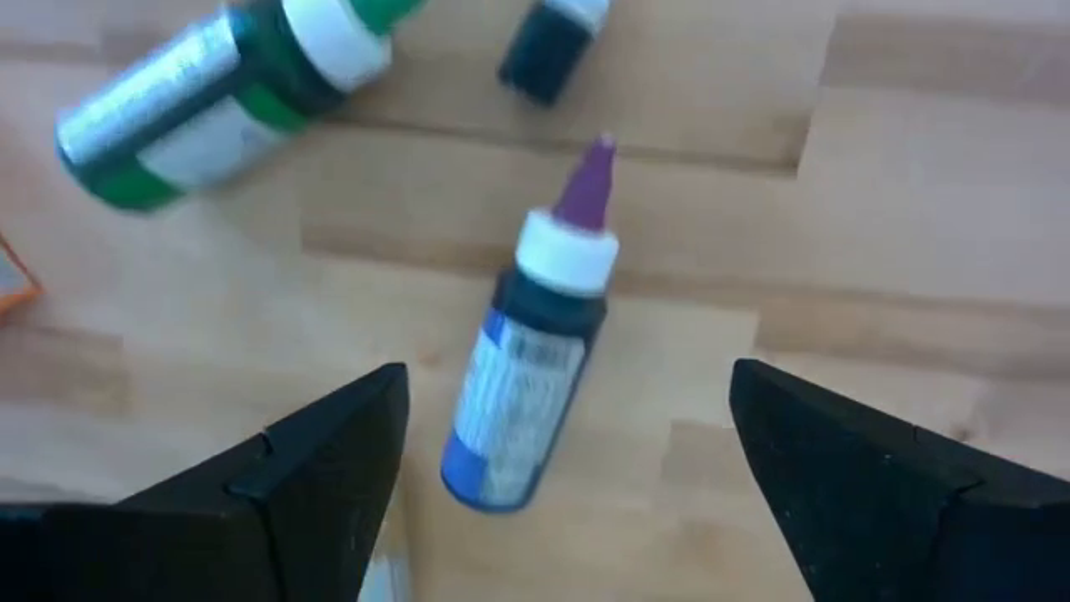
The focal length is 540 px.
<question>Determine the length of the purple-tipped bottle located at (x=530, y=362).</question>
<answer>Approx. 12.3 cm.</answer>
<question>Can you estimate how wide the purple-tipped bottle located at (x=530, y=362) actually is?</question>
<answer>Approx. 3.3 cm.</answer>
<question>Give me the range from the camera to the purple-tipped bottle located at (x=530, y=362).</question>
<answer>Approx. 15.5 cm.</answer>
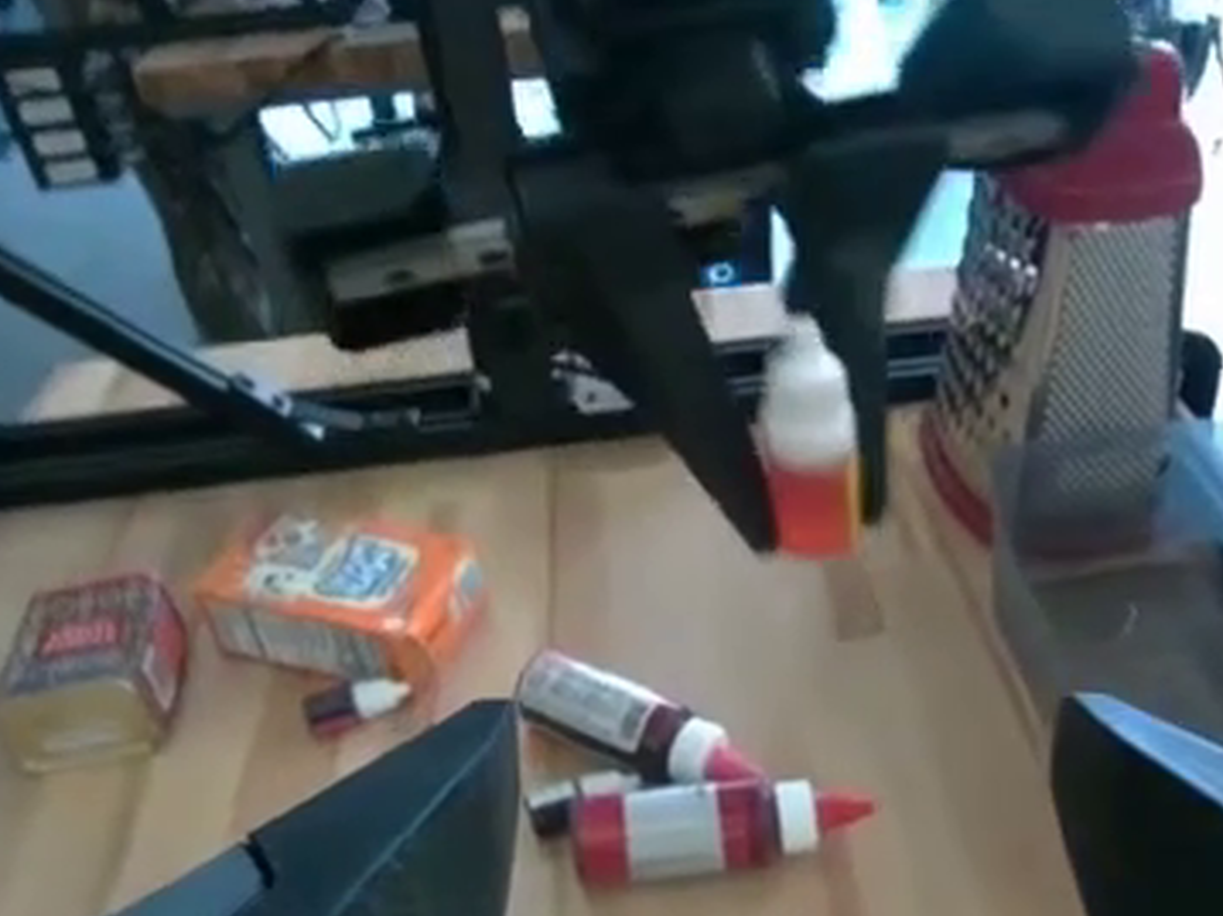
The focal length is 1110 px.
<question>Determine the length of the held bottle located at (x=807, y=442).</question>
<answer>Approx. 4.7 cm.</answer>
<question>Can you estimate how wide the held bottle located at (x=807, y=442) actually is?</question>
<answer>Approx. 1.9 cm.</answer>
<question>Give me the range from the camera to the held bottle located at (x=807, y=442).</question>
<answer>Approx. 21.0 cm.</answer>
